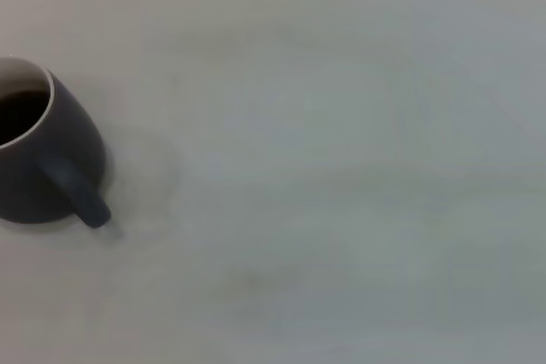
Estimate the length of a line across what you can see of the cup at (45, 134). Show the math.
Physical size: about 10.5 cm
Edges: (45, 70), (45, 223)
Size in pixels = 223 - 70 = 153 px
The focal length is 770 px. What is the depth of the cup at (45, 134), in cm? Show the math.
Distance from the camera = focal length * physical size / size in pixels = 770 * 10.5 / 153 = 52.8 cm
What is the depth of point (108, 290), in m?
0.515
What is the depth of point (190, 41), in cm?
62.0
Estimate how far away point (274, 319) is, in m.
0.504
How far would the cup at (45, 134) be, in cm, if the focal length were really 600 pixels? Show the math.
Distance from the camera = focal length * physical size / size in pixels = 600 * 10.5 / 153 = 41.2 cm
